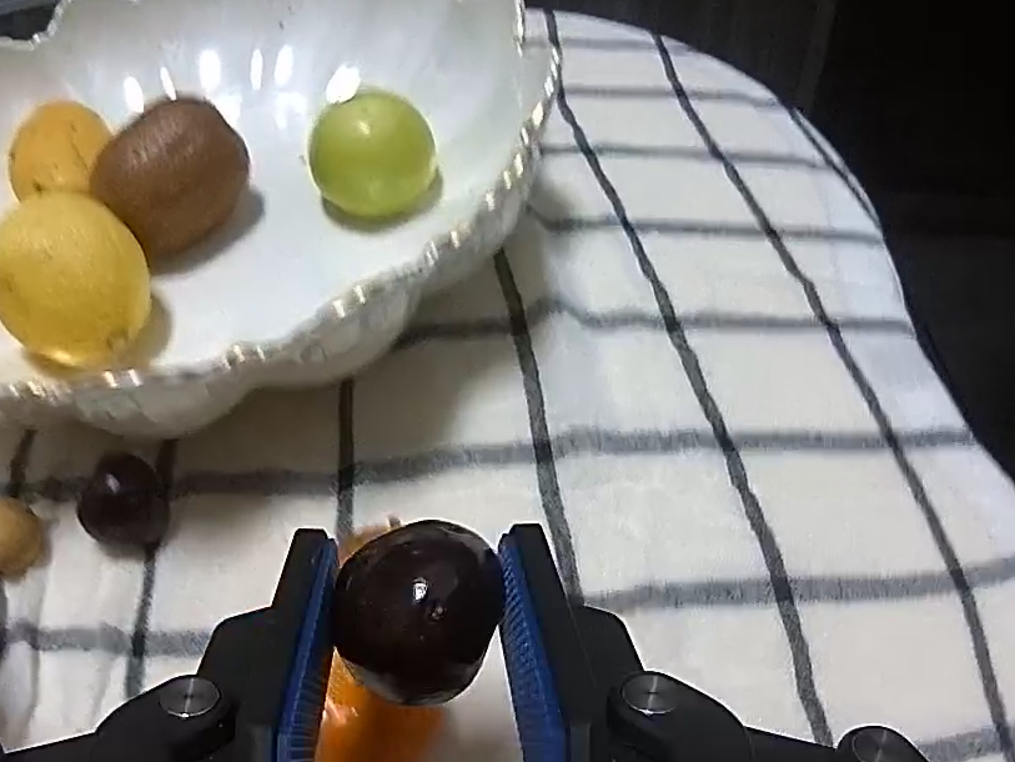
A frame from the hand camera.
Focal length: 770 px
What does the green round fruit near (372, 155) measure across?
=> around 4.7 cm
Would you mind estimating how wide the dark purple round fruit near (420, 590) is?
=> around 2.4 cm
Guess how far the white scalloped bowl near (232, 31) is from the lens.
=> around 36.6 cm
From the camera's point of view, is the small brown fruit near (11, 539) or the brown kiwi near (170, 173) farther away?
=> the brown kiwi
